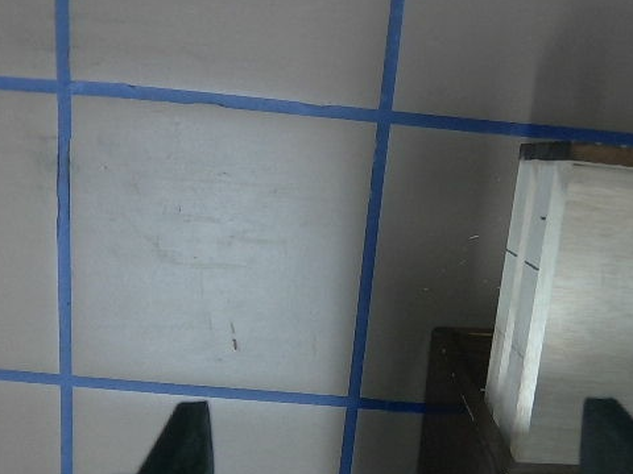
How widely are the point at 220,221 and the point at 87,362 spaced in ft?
0.540

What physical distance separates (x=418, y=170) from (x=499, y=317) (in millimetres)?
150

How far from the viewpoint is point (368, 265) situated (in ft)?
1.613

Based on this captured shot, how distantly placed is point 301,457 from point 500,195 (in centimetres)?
27.8

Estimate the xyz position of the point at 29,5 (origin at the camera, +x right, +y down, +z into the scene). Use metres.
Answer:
(-0.206, -0.167, 0.461)

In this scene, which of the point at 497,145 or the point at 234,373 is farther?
the point at 234,373

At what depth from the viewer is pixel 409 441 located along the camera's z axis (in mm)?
522

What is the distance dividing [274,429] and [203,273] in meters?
0.149

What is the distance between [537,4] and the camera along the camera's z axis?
44.7 centimetres

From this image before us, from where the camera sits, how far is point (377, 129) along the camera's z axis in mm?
470

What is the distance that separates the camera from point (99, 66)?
46.8 cm

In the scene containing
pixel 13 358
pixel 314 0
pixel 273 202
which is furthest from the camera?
pixel 13 358

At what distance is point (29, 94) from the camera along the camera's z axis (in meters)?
0.474

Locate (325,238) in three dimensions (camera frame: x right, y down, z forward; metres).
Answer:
(0.007, 0.002, 0.489)

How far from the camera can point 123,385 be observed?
520 millimetres

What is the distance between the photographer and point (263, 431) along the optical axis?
1.722 feet

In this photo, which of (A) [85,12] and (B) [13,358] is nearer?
(A) [85,12]

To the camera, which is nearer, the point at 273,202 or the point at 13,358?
the point at 273,202

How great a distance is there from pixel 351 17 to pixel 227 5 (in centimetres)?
9.0

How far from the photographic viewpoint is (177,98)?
0.471 m

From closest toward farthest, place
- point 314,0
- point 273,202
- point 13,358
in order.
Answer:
1. point 314,0
2. point 273,202
3. point 13,358

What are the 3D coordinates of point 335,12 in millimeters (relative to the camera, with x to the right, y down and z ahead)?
(14, -164, 454)

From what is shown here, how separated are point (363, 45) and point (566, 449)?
313 millimetres
